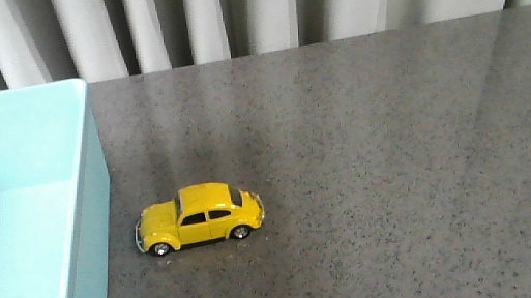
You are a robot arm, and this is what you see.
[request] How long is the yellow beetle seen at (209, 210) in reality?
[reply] About 0.109 m
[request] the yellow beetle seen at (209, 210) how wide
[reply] About 0.049 m
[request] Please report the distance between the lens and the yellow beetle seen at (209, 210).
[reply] About 0.418 m
